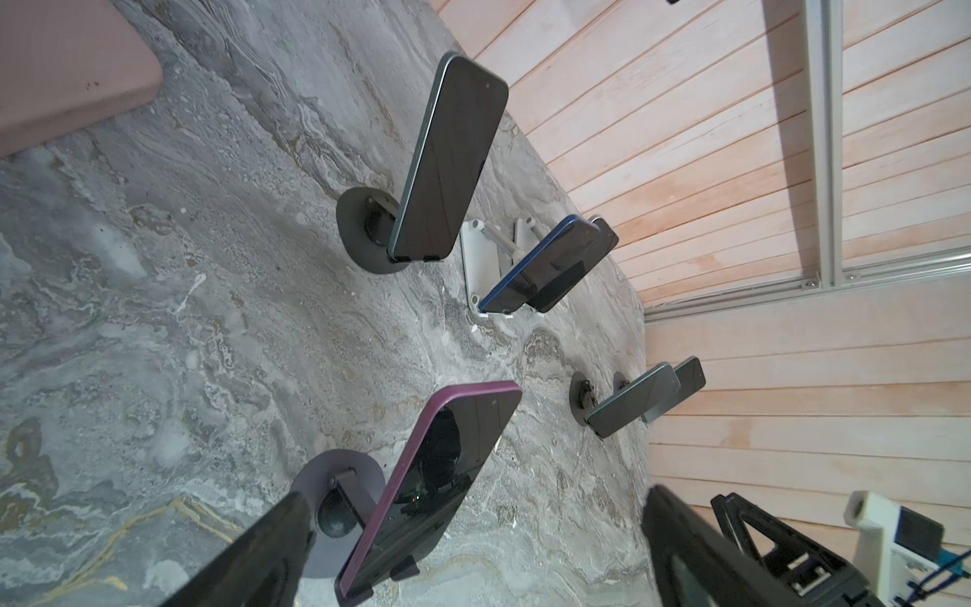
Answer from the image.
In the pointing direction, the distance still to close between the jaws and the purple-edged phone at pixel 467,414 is 7.4 cm.
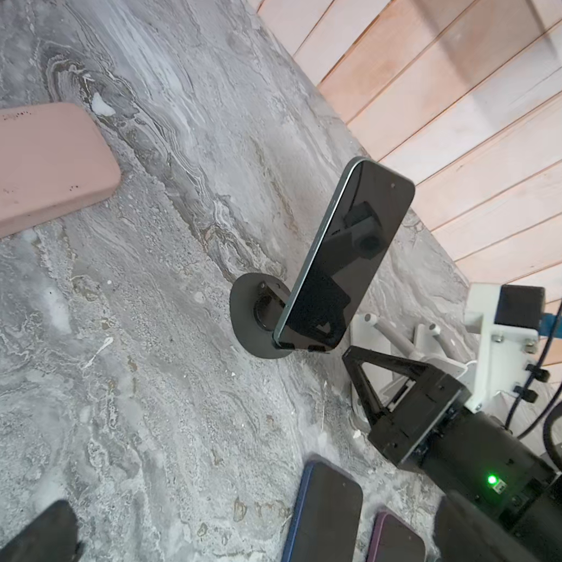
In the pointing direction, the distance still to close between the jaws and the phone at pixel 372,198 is 20.7 cm.
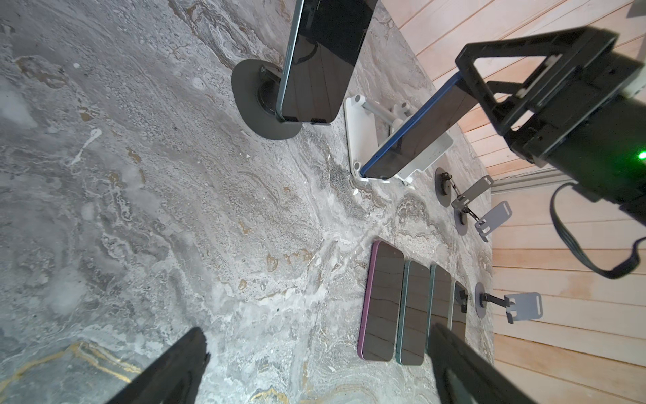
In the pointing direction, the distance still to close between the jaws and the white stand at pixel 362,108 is 30.5 cm.
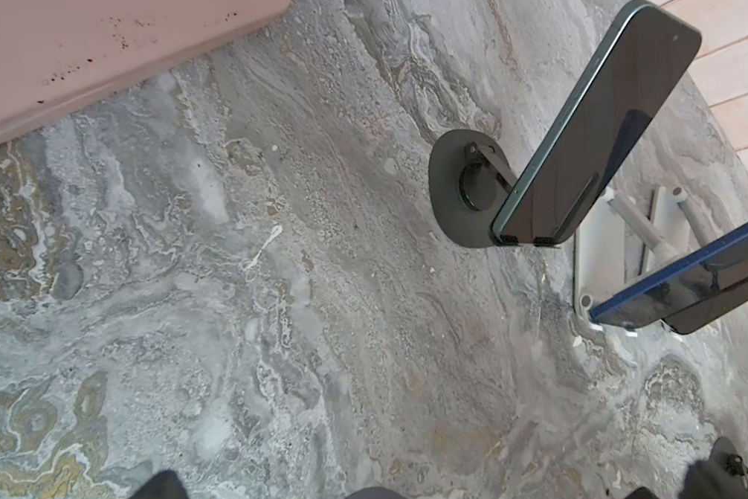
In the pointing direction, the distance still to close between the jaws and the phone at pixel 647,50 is 20.6 cm.
